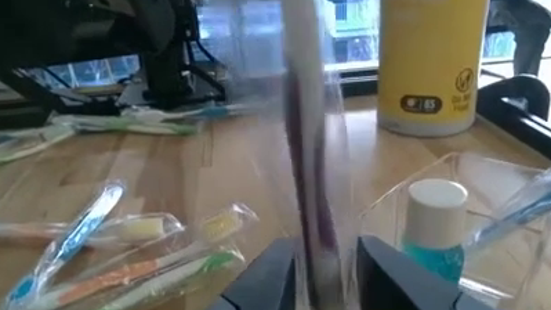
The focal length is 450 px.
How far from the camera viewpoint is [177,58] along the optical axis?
566mm

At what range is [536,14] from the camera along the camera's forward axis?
245.3 cm

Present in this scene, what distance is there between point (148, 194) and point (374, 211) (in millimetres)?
193

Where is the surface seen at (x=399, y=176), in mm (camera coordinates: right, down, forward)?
(110, 19, 389)

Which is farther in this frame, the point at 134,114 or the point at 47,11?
the point at 134,114

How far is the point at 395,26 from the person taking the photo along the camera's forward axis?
0.434 metres

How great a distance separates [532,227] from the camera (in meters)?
0.302

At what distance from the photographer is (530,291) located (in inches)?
9.76

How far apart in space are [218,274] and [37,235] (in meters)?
0.149

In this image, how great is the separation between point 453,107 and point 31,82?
19.24 inches

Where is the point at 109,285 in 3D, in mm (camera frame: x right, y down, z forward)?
(-102, 81, 275)

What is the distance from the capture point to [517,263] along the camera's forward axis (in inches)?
10.63

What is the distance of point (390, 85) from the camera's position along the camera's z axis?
1.515 feet

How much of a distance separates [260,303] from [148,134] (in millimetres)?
475

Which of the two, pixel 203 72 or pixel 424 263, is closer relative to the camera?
pixel 424 263

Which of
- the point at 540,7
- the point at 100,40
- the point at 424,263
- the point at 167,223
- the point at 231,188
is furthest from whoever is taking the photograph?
the point at 540,7

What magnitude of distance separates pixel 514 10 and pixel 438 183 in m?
2.704

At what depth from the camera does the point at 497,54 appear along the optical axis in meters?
3.147

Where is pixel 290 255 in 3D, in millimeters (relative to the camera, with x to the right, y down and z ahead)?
(3, 21, 92)

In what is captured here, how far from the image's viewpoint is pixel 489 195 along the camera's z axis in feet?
1.138

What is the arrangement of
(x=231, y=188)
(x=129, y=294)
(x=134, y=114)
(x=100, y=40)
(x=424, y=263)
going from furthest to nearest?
1. (x=134, y=114)
2. (x=231, y=188)
3. (x=129, y=294)
4. (x=100, y=40)
5. (x=424, y=263)

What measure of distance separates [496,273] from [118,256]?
0.246 meters
